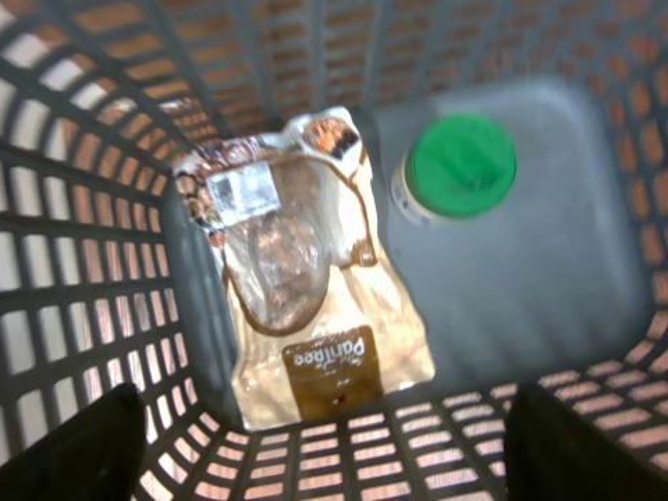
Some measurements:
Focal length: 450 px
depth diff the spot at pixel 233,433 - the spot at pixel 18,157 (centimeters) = 14
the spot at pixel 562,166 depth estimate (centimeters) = 37
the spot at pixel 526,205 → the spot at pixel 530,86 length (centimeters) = 9
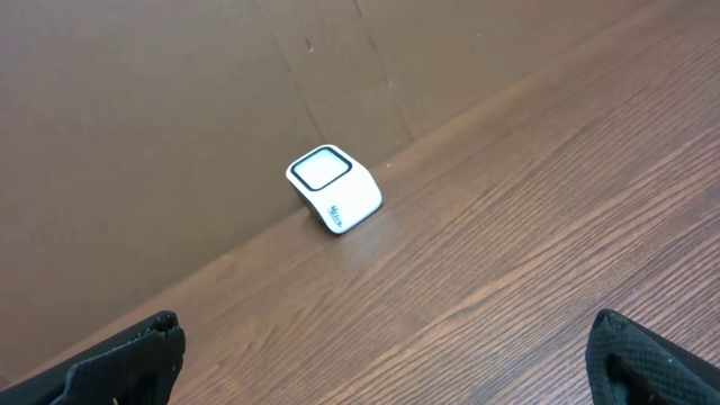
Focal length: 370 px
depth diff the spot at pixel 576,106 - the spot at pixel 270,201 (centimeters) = -11
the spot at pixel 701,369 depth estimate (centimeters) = 6
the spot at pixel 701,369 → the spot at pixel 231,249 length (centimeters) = 65
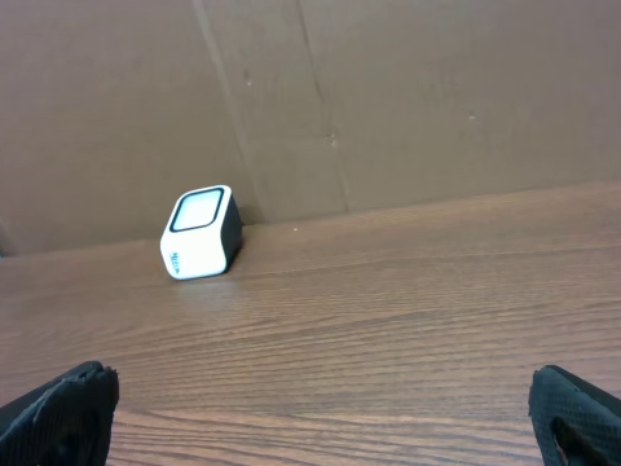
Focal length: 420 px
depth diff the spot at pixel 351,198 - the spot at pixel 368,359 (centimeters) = 29
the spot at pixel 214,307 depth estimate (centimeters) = 51
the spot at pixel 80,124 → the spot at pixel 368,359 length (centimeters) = 65
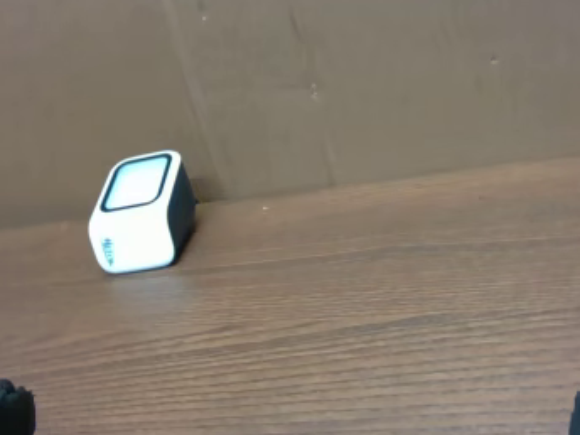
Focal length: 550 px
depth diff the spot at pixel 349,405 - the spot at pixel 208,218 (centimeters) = -32
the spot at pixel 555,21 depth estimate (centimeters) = 51
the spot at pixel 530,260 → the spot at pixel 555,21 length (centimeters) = 25
